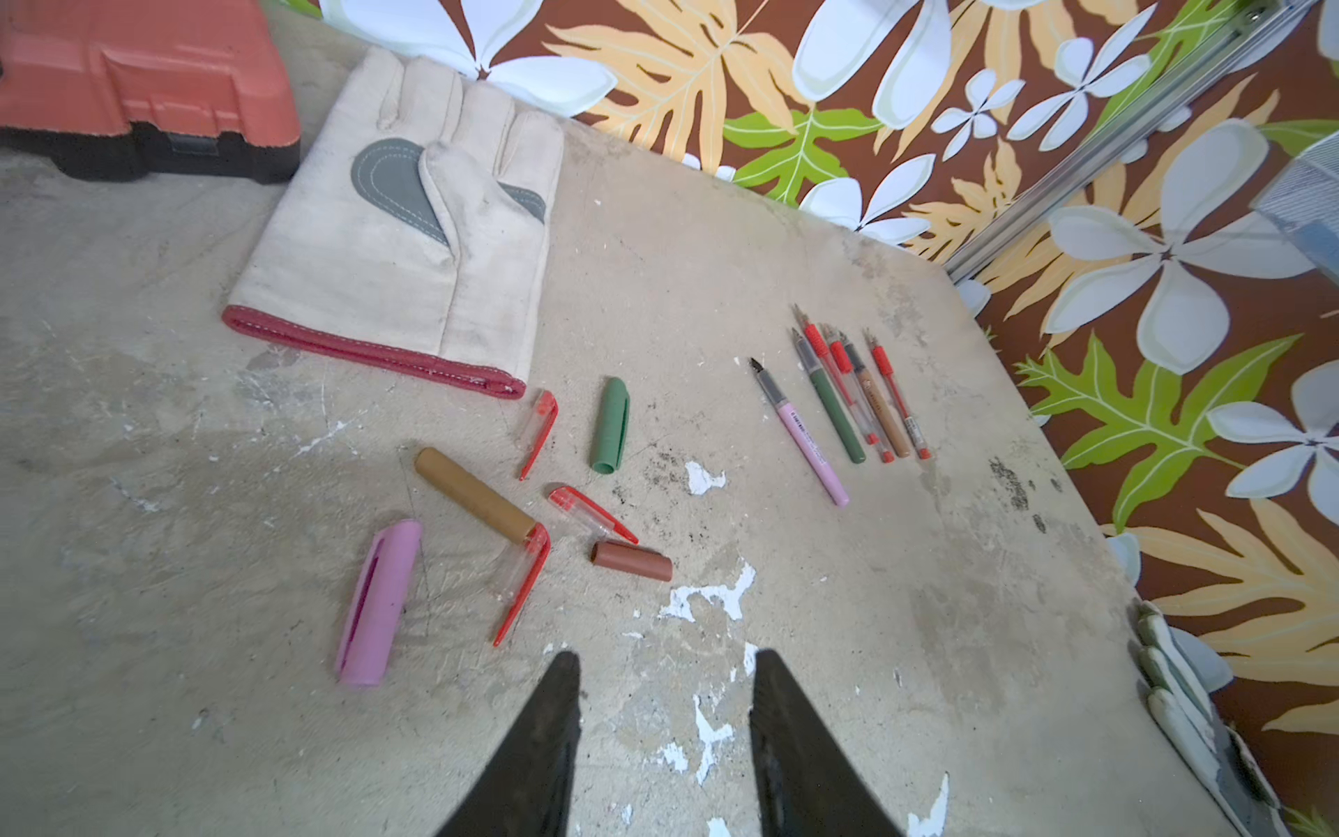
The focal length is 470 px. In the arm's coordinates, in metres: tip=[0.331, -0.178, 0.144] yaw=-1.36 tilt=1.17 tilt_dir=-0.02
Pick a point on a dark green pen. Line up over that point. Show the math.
Dark green pen: at (816, 370)
Where the gripper would land: (513, 734)
Error right in the image ≈ 0.204 m
Error up in the image ≈ 0.249 m
Image right, in the arm's axes = (cos(yaw), sin(yaw)) = (cos(-1.36), sin(-1.36)) = (0.209, -0.978)
Image up, in the arm's axes = (-sin(yaw), cos(yaw)) = (0.978, 0.209)
Move = error right * image right + error up * image up = 0.204 * (0.209, -0.978) + 0.249 * (0.978, 0.209) = (0.286, -0.147) m
Goal = tip + move = (0.331, -0.178) + (0.286, -0.147) = (0.617, -0.325) m
Length of the move = sqrt(0.286^2 + (-0.147)^2) = 0.322 m
Lined up to begin with (within 0.02 m)? 0.322 >= 0.02, so no
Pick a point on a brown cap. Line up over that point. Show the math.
Brown cap: at (616, 556)
Where the gripper would land: (513, 734)
Error right in the image ≈ 0.034 m
Error up in the image ≈ 0.070 m
Image right, in the arm's axes = (cos(yaw), sin(yaw)) = (cos(-1.36), sin(-1.36)) = (0.209, -0.978)
Image up, in the arm's axes = (-sin(yaw), cos(yaw)) = (0.978, 0.209)
Move = error right * image right + error up * image up = 0.034 * (0.209, -0.978) + 0.070 * (0.978, 0.209) = (0.076, -0.019) m
Goal = tip + move = (0.331, -0.178) + (0.076, -0.019) = (0.407, -0.197) m
Length of the move = sqrt(0.076^2 + (-0.019)^2) = 0.078 m
Lined up to begin with (within 0.02 m)? 0.078 >= 0.02, so no
